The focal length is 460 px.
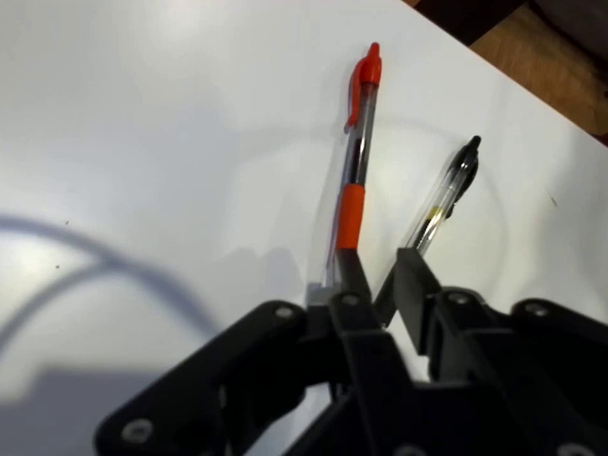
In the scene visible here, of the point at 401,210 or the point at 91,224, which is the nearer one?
the point at 91,224

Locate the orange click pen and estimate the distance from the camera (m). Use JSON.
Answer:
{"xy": [360, 149], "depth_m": 0.239}

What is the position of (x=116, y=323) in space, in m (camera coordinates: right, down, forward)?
(-0.075, 0.038, 0.184)

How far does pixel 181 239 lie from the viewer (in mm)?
201

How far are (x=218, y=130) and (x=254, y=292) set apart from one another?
0.08m

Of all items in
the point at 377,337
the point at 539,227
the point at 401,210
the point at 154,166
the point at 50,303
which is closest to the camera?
the point at 377,337

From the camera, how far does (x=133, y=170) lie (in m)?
0.20

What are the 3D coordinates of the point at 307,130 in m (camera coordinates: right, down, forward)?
(0.002, -0.050, 0.237)

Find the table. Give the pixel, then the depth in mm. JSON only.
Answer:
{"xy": [138, 133], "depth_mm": 204}

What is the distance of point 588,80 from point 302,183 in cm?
177.2

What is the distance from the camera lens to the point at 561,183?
300 millimetres

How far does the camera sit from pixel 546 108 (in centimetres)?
31.0

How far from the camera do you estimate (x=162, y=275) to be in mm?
195

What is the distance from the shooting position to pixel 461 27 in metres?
0.65

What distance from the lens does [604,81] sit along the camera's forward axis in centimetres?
166.2

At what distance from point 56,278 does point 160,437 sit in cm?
12.3

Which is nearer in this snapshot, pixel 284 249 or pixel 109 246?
pixel 109 246

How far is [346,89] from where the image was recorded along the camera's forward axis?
25.2 centimetres

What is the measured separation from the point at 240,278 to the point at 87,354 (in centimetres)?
6.8
